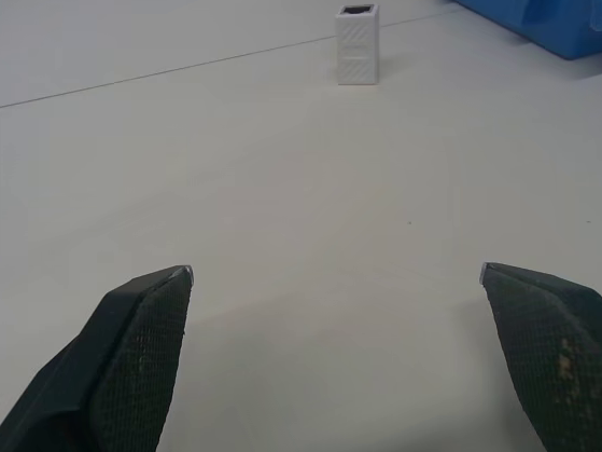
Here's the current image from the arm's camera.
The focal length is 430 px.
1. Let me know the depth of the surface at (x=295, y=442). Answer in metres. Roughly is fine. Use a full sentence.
Along the camera's viewing axis, the surface at (x=295, y=442) is 0.09 metres out.
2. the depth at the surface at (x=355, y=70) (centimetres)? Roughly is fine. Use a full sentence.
The camera sees the surface at (x=355, y=70) at a depth of 22 centimetres.
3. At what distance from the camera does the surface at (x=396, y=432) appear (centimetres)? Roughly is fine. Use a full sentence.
In camera coordinates, the surface at (x=396, y=432) has a depth of 9 centimetres.
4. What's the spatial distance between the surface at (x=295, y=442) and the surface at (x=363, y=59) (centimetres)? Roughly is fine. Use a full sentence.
The distance of the surface at (x=295, y=442) from the surface at (x=363, y=59) is about 18 centimetres.
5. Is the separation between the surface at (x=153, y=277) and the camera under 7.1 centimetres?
No
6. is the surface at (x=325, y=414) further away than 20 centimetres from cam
No
